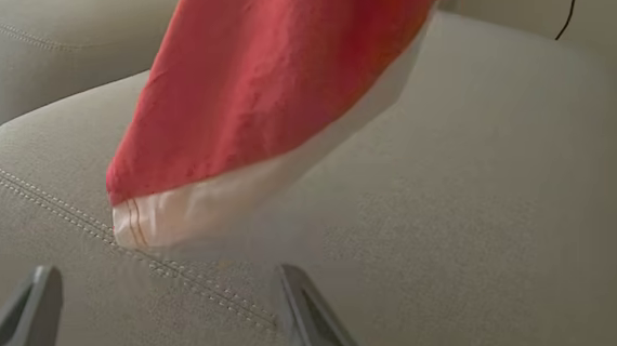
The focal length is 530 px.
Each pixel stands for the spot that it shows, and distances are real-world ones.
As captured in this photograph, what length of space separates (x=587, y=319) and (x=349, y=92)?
0.234 meters

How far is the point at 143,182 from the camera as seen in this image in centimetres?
26.6

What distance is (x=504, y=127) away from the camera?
58.4 centimetres

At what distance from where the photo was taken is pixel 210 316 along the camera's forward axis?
322 millimetres

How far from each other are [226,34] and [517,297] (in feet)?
0.799

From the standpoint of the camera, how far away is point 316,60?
0.225 metres

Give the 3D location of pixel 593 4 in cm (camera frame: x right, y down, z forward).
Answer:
(60.7, -36.4, 134.3)

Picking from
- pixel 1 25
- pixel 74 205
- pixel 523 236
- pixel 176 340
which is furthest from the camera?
pixel 1 25

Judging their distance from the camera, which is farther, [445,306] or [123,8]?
[123,8]

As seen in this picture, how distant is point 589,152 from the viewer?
0.605m

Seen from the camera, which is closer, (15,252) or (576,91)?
(15,252)

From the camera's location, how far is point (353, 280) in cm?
34.3

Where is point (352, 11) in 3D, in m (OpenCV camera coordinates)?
(0.016, -0.064, 0.227)

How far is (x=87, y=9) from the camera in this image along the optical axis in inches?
29.33

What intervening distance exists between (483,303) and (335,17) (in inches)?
8.34

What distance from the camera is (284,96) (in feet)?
0.753

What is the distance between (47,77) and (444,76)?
0.513 metres

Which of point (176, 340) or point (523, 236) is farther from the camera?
point (523, 236)

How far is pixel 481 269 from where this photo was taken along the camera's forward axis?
370 millimetres

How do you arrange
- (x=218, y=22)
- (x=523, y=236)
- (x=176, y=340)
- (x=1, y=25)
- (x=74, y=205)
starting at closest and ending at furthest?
1. (x=218, y=22)
2. (x=176, y=340)
3. (x=74, y=205)
4. (x=523, y=236)
5. (x=1, y=25)

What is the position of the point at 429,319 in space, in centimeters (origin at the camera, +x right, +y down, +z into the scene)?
(7.0, 8.8, 33.3)

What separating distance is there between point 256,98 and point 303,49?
0.098ft

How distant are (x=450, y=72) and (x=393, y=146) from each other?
285 mm
